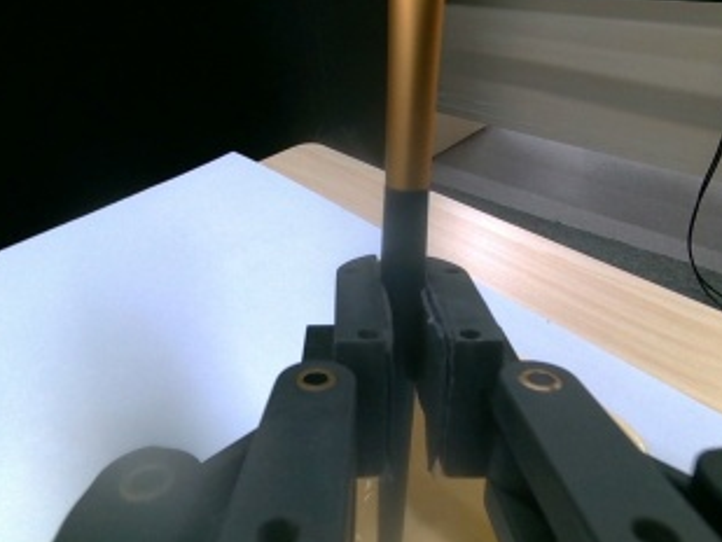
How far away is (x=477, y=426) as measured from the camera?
0.262ft

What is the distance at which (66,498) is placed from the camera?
249 millimetres

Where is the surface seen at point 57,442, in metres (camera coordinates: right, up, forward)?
(-0.168, -0.095, 0.276)

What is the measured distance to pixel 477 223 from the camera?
43.9 centimetres

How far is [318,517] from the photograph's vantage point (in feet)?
0.157

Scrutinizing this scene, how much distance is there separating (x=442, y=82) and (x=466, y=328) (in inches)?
64.29

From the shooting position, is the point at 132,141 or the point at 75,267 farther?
the point at 132,141

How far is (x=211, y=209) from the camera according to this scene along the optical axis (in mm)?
462

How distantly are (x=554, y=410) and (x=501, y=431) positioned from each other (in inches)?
0.44

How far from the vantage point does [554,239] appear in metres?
1.451

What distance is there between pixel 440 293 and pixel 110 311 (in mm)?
331

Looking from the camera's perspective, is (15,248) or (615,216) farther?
(615,216)

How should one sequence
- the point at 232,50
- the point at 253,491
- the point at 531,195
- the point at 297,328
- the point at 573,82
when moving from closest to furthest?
the point at 253,491 → the point at 297,328 → the point at 232,50 → the point at 573,82 → the point at 531,195

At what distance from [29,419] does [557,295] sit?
0.345 meters

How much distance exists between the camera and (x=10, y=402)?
11.83 inches

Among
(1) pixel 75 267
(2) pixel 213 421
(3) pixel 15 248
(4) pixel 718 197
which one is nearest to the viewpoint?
(2) pixel 213 421

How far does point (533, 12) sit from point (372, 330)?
4.673 ft

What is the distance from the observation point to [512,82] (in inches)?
55.67

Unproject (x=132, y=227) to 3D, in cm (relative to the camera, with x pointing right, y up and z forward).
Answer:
(-20.6, 3.9, 45.1)

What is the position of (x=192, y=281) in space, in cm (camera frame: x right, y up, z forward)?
(-12.6, -0.8, 37.9)

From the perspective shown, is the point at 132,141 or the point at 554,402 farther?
the point at 132,141

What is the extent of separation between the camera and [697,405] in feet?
0.845

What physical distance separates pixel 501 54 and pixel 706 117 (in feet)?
1.743
